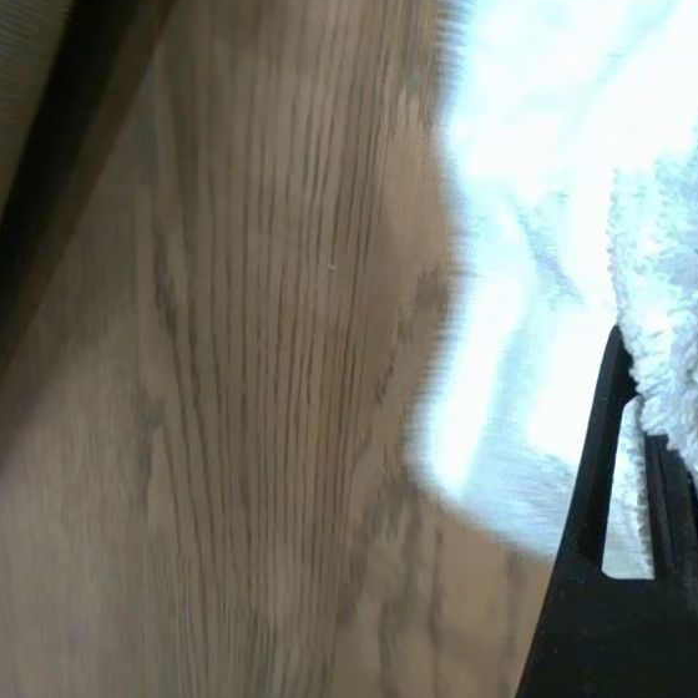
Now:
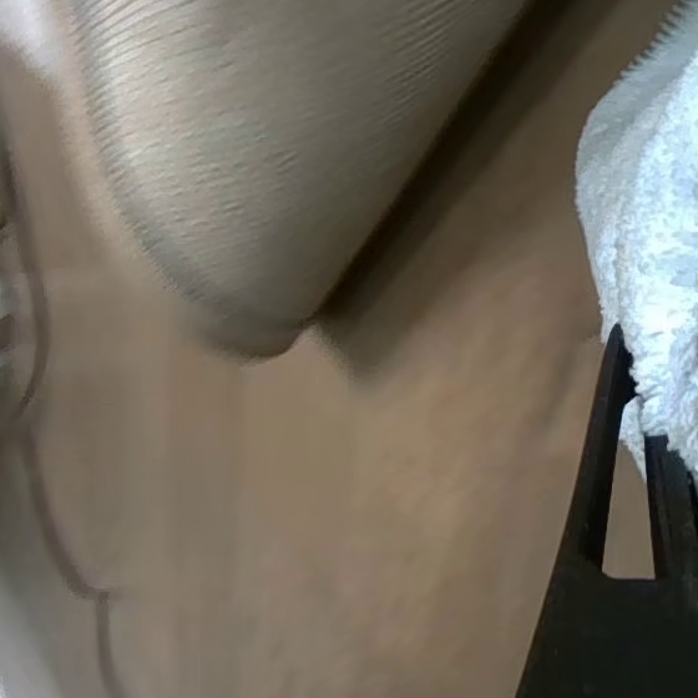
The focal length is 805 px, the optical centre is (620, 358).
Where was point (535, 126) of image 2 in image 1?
[79, 252]
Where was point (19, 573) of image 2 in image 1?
out of view
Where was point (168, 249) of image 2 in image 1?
out of view
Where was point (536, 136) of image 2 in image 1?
[82, 260]
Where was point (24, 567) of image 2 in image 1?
out of view
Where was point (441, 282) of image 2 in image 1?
[42, 388]
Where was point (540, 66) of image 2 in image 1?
[71, 203]
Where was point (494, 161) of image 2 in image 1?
[57, 282]
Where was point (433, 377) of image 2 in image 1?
[55, 473]
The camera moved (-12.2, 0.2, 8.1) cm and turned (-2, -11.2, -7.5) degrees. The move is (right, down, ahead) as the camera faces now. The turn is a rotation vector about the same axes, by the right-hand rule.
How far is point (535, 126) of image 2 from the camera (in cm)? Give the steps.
Same point in image 1: (79, 252)
Lens distortion: too large to triangulate
Estimated depth ≈ 29.7 cm
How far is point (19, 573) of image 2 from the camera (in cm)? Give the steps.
Same point in image 1: out of view, so can't triangulate
Estimated depth ≈ 121.3 cm
